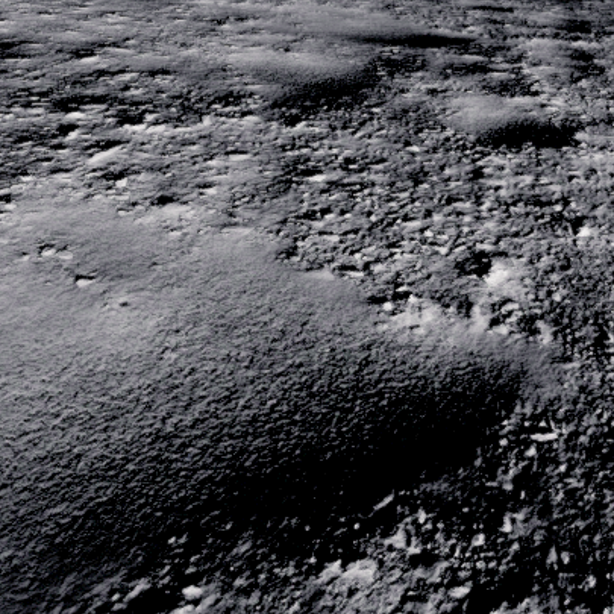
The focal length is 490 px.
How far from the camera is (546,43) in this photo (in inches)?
180

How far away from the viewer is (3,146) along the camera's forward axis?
206 cm

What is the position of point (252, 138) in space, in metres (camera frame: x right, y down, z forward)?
(-0.25, -0.77, 2.34)

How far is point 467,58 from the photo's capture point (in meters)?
3.88

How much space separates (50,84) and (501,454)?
2.77 metres

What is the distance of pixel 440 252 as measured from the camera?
67.8 inches

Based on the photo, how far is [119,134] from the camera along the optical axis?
225cm

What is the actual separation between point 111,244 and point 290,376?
786 millimetres

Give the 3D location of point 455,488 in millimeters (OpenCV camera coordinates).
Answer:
(320, 393, 1003)

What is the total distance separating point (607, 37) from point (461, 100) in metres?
3.27

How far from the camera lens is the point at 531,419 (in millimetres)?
1167

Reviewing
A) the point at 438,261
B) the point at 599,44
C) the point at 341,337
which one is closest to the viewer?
the point at 341,337

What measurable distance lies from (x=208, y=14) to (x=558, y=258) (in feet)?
12.1

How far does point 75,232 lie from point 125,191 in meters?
0.31

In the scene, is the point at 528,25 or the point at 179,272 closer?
the point at 179,272

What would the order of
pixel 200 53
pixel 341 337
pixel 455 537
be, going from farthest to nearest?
pixel 200 53, pixel 341 337, pixel 455 537

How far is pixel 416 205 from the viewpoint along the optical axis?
1.98m

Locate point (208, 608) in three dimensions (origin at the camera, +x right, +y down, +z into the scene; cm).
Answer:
(-17, 52, 79)

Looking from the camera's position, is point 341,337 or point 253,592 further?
point 341,337

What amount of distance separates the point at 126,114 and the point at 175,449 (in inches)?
76.2

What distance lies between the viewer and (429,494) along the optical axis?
3.24ft

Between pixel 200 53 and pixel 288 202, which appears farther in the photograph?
pixel 200 53

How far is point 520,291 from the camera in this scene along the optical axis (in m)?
1.58
